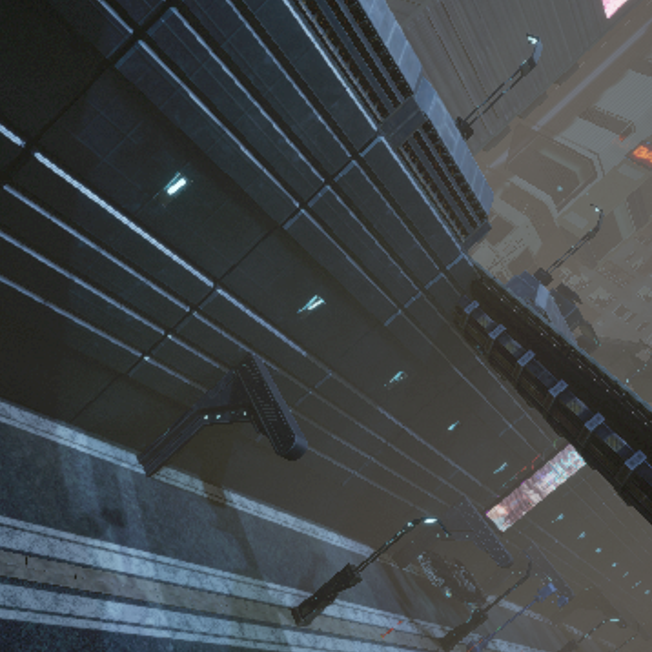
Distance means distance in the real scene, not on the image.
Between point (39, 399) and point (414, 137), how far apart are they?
12.7m

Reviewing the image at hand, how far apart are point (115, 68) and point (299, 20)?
4119 mm

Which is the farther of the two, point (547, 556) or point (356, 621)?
point (547, 556)

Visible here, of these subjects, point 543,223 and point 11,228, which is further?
point 543,223

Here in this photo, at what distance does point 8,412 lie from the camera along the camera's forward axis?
1484 cm

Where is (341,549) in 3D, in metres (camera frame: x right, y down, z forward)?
(0.59, 9.67, 26.88)

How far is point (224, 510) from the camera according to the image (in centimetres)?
2065

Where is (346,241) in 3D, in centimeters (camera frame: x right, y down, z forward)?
(58, -251, 1678)

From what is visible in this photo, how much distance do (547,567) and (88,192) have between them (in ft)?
122

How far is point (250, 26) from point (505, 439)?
23.4 metres

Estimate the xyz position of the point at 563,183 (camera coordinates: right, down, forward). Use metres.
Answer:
(20.73, -12.76, 51.62)

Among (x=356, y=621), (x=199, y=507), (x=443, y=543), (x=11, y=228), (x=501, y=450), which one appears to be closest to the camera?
(x=11, y=228)

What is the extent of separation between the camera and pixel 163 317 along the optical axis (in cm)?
1551

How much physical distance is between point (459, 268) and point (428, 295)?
4.59 feet

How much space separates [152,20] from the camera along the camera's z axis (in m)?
11.1

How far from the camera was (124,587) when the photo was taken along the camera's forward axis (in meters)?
14.1

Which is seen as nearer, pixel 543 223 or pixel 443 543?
pixel 443 543

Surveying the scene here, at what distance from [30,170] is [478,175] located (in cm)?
1338

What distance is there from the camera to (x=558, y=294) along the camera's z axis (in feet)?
102

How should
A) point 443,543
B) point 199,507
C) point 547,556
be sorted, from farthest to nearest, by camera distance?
point 547,556 → point 443,543 → point 199,507

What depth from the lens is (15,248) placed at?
12449 millimetres

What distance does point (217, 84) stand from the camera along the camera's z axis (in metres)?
12.2

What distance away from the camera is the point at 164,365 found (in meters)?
16.7
